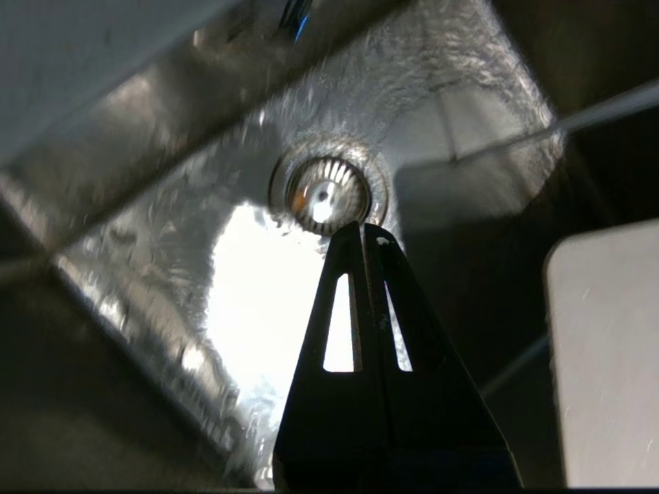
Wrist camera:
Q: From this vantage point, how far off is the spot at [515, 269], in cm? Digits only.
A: 47.2
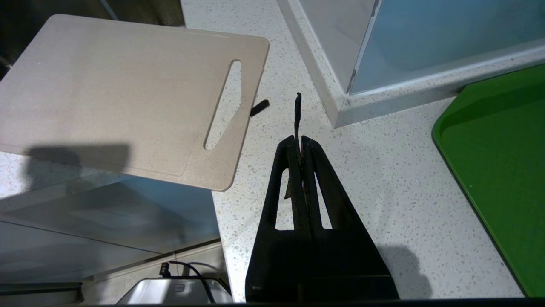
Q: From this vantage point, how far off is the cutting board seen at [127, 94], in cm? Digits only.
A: 38.3
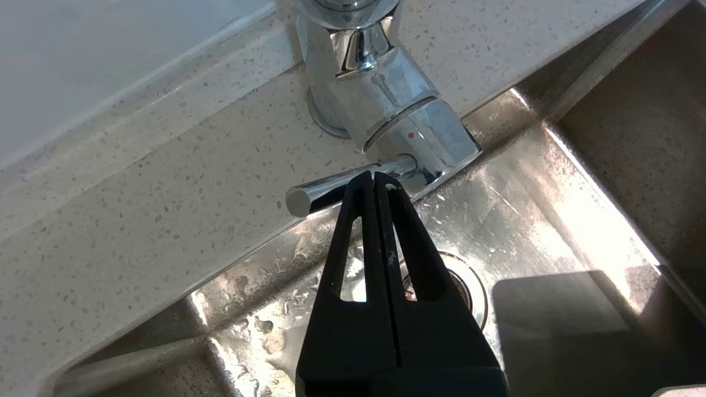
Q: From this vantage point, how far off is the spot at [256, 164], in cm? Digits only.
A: 24.9
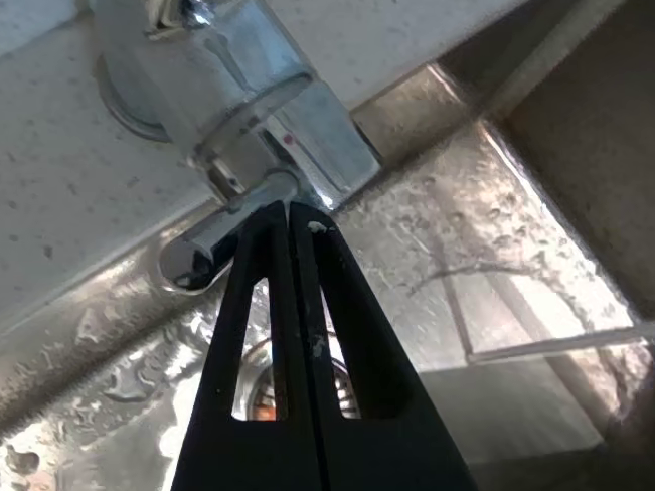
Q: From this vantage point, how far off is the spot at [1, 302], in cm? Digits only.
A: 22.1
